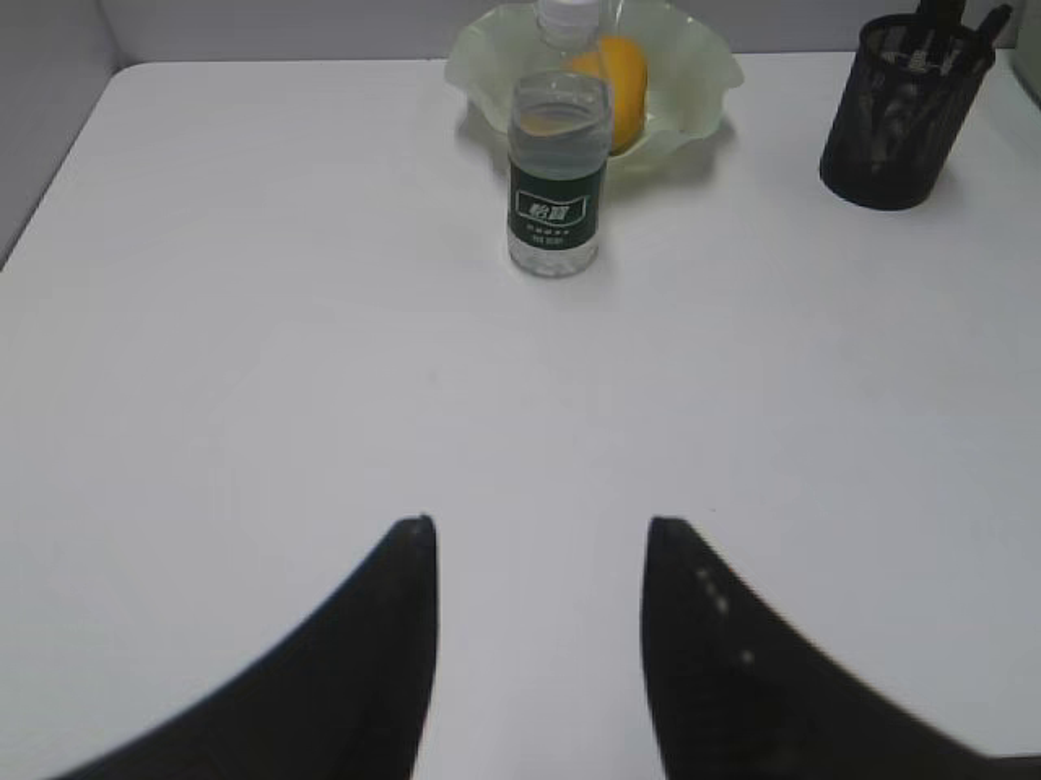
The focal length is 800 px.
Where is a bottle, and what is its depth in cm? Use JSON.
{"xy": [561, 125], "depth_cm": 43.0}
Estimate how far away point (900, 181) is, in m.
0.543
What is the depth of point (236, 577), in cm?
36.9
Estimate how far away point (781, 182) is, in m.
0.578
